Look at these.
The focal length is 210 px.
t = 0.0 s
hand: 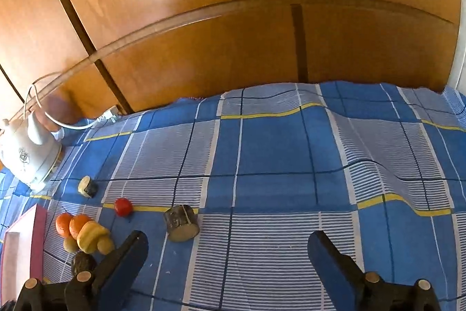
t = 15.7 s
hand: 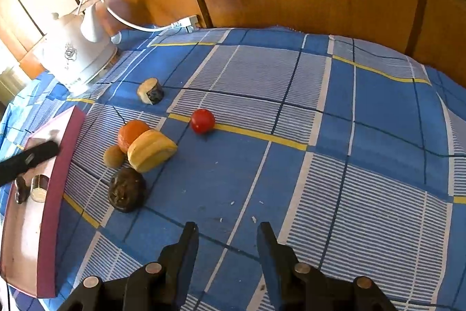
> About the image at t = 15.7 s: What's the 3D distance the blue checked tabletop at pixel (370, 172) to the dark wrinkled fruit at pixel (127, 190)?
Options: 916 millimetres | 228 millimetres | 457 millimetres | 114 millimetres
228 millimetres
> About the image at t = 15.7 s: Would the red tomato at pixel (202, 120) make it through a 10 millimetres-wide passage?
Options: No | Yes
No
